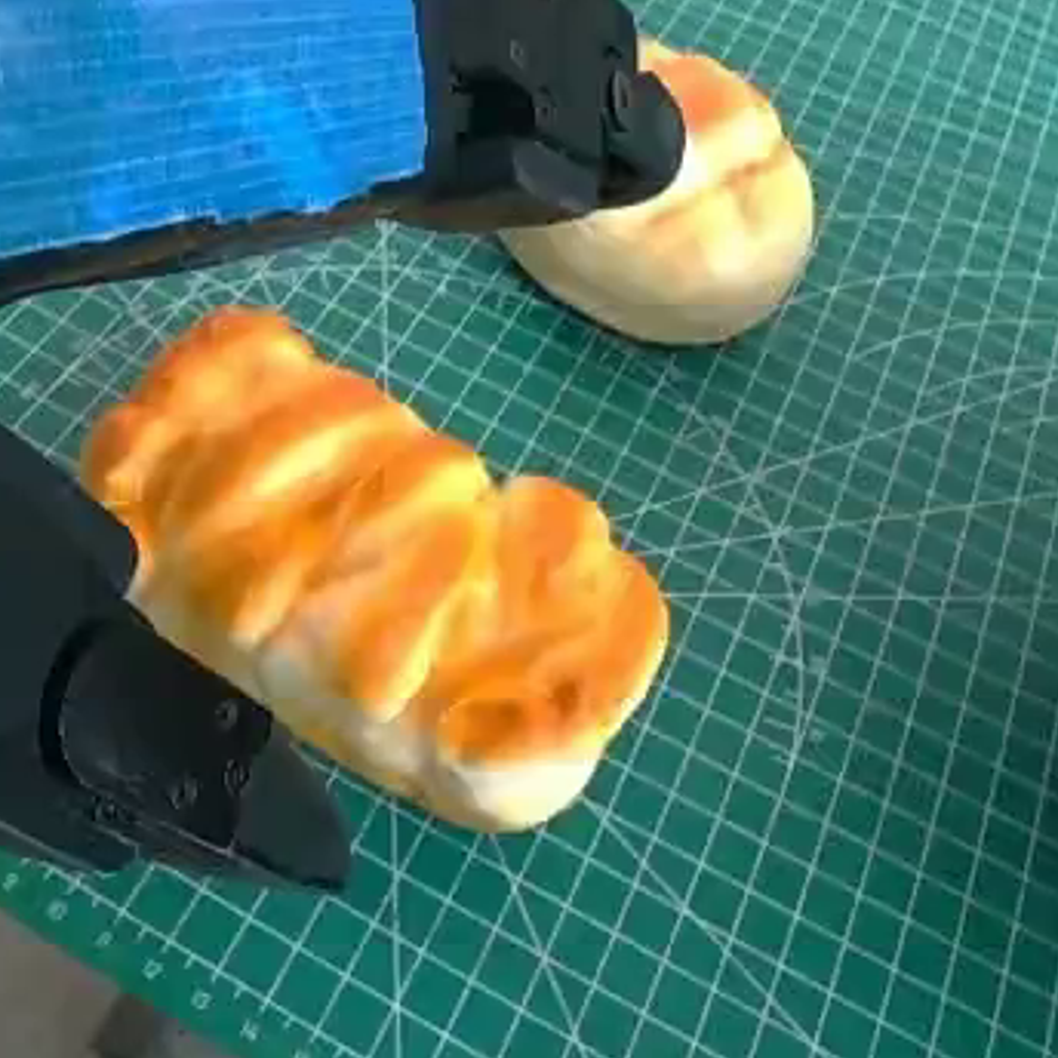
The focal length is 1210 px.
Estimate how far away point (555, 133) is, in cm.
11.7
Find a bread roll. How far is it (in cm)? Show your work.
Pixel: (453, 632)
Edges: (106, 415), (621, 723)
Size in pixels = √((621 - 106)² + (723 - 415)²) = 600 px
Actual size ≈ 10.5 cm
Depth = focal length · actual size / size in pixels = 1210 · 10.5 / 600 = 21.2 cm
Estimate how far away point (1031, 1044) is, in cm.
21.2
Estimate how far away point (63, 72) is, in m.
0.065
